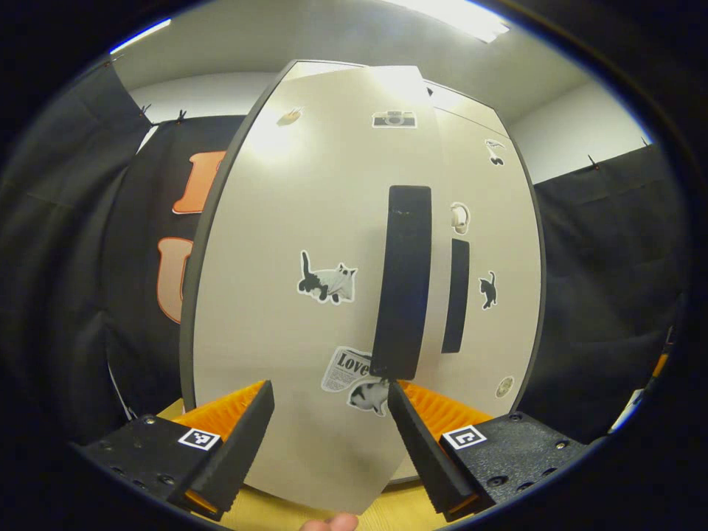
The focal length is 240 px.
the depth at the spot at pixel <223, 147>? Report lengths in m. 0.666 meters
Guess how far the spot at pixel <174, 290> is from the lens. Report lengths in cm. 53.9 centimeters
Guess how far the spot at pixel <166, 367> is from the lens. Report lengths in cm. 50.5 centimeters
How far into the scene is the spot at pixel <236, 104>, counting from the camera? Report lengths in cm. 75.8 centimeters
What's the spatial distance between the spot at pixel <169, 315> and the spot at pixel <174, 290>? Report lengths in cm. 8.8 centimeters
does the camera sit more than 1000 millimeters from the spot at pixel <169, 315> no
